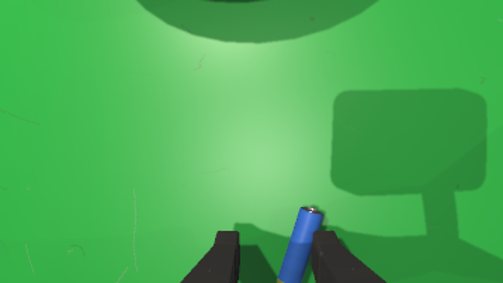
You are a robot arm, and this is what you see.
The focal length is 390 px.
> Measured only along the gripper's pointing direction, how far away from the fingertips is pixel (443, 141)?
0.8 centimeters
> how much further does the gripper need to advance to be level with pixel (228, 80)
3.1 centimeters
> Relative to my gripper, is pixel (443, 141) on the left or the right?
Right
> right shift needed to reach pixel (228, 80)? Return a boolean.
False
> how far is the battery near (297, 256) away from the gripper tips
0.9 centimeters
